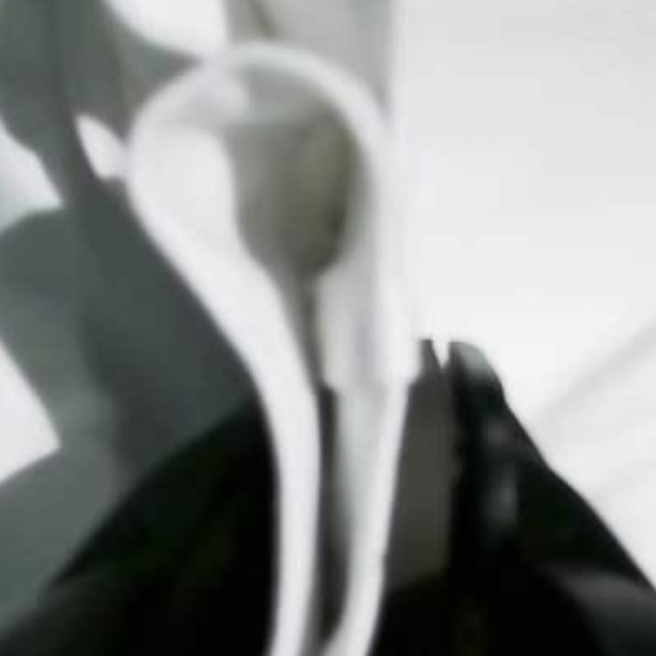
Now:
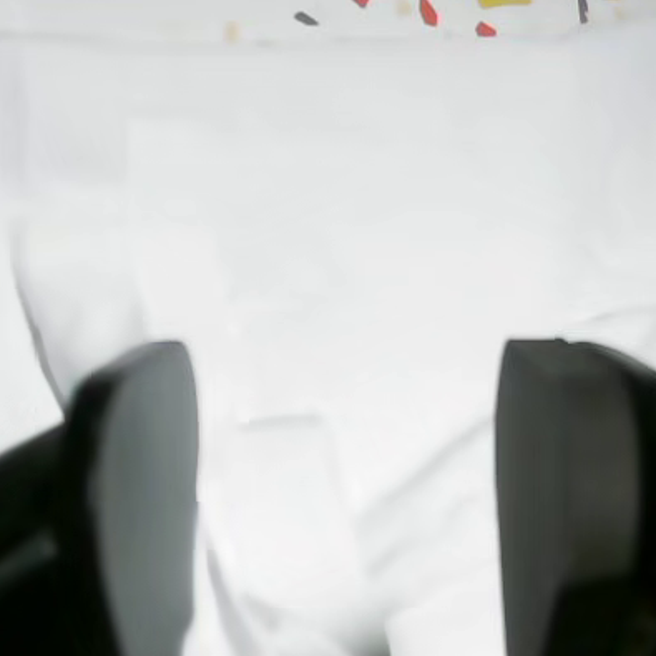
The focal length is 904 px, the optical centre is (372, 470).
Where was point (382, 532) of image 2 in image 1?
[602, 407]
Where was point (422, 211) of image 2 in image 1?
[642, 46]
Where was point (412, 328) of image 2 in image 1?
[632, 179]
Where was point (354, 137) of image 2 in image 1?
out of view
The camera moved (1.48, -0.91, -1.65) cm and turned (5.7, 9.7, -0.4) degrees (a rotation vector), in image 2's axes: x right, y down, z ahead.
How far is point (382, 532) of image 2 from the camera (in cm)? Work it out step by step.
Same point in image 1: (602, 407)
Lens distortion: small
With the camera's turn undone = (602, 407) rotated by (-5.7, -9.7, 0.4) degrees = (444, 499)
Disparity in x = 444 - 382 = 62 px
Pixels from centre = 444 - 372 = 72 px
Depth = (focal length * move right - pixels from centre * move ahead) / disparity = (904 * 1.48 - 72 * (-1.65)) / 62 = (1337.92 - (-118.8)) / 62 = 1456.72 / 62 = 23.5 cm
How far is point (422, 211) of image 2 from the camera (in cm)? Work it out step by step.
Same point in image 1: (642, 46)
Lens distortion: small
With the camera's turn undone = (642, 46) rotated by (-5.7, -9.7, 0.4) degrees = (477, 165)
Disparity in x = 477 - 422 = 55 px
Pixels from centre = 477 - 372 = 105 px
Depth = (focal length * move right - pixels from centre * move ahead) / disparity = (904 * 1.48 - 105 * (-1.65)) / 55 = (1337.92 - (-173.25)) / 55 = 1511.17 / 55 = 27.5 cm
